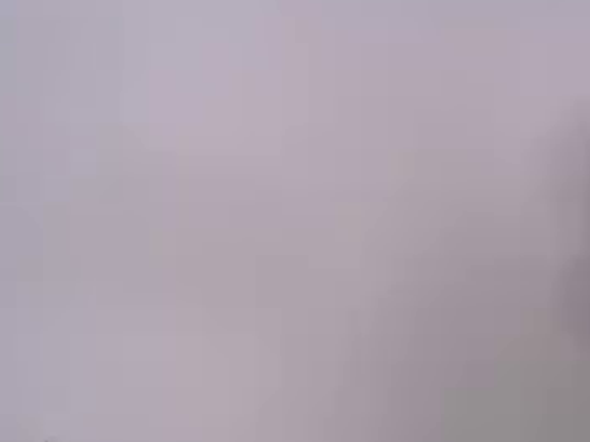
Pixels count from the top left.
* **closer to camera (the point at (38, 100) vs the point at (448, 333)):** The point at (448, 333).
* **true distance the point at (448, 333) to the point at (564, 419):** 5.2 centimetres.
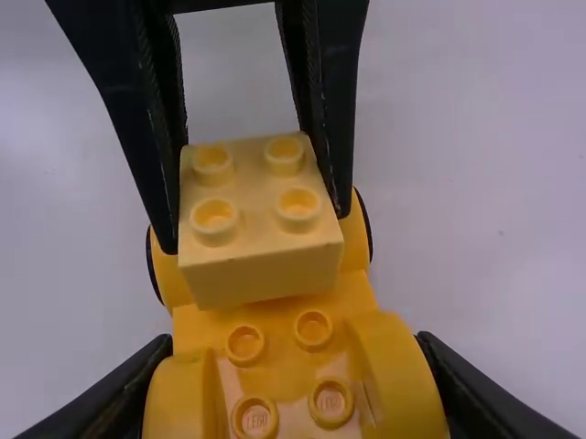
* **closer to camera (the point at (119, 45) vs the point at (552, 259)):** The point at (119, 45).
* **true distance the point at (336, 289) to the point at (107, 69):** 7.1 centimetres.
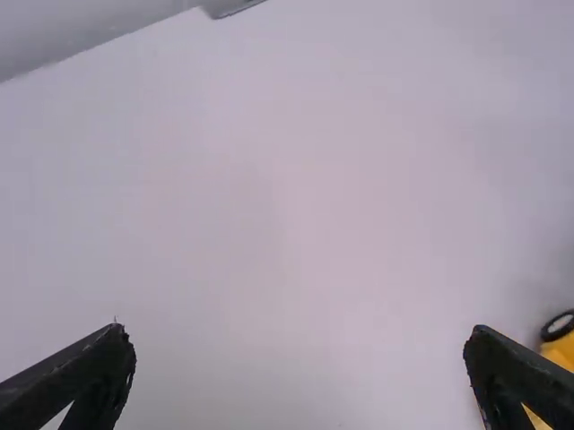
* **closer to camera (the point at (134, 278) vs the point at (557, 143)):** The point at (134, 278).
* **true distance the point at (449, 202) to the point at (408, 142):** 5.7 centimetres.
